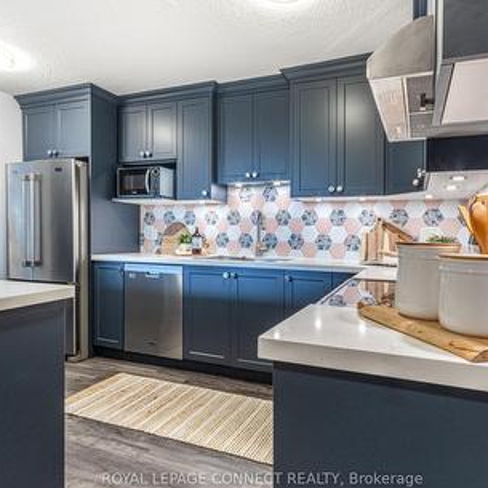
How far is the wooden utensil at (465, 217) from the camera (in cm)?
101.5
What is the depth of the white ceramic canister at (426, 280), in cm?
82.1
